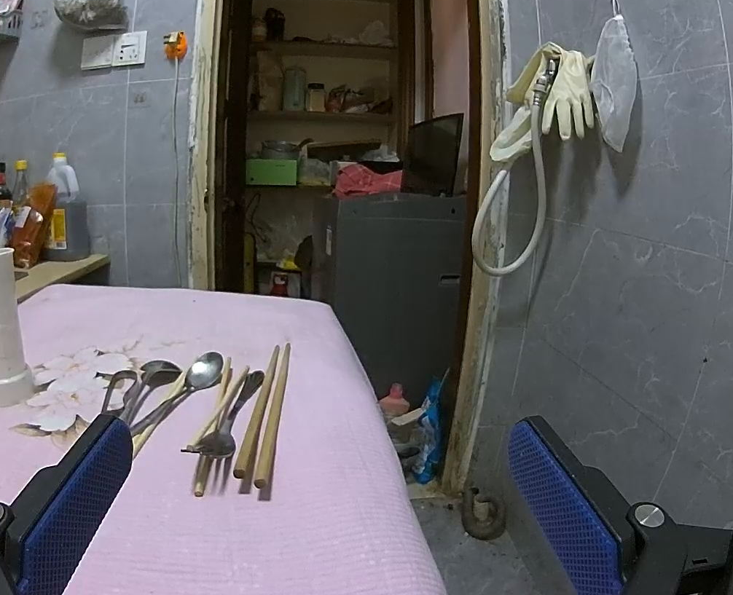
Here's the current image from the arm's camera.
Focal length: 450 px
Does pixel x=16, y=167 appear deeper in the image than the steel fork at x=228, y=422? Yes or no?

Yes

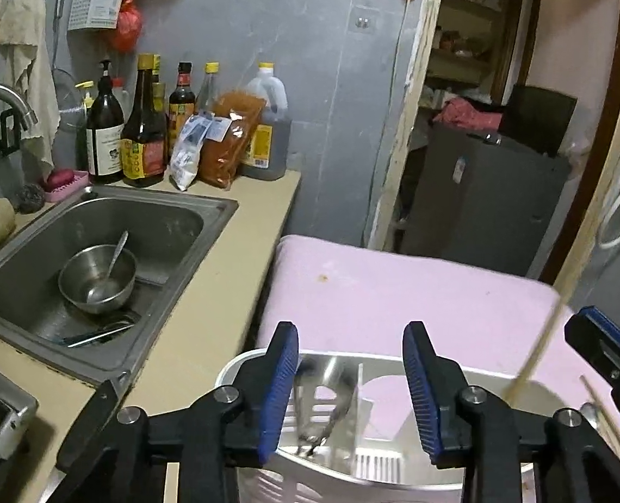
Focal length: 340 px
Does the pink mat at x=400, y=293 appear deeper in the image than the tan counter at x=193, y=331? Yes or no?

Yes

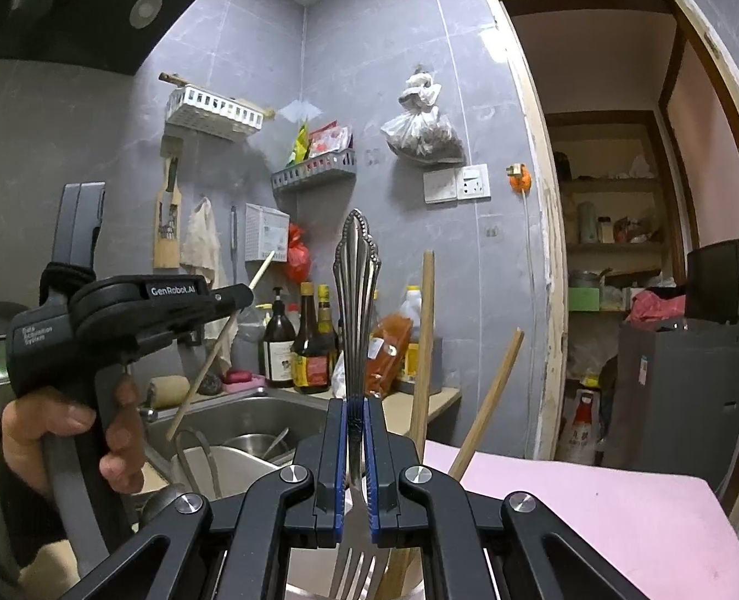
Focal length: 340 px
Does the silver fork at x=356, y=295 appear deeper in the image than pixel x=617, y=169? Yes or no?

No

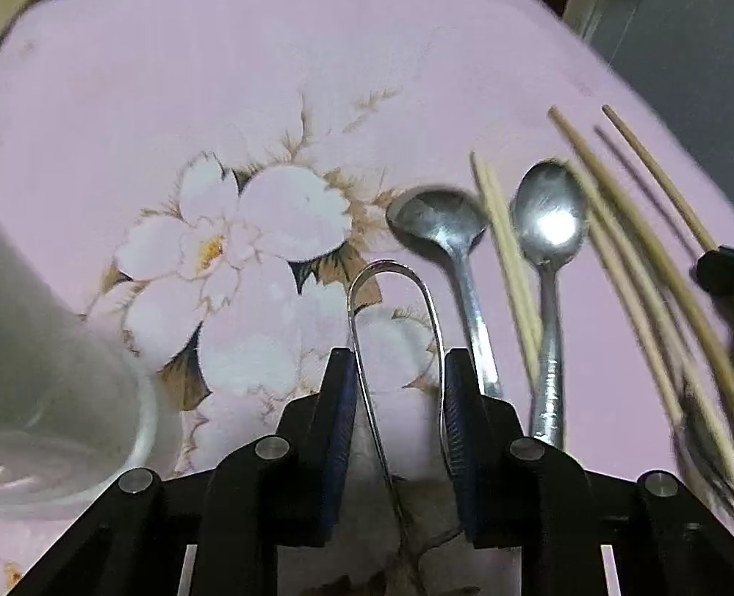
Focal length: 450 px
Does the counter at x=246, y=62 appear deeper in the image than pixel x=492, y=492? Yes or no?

Yes

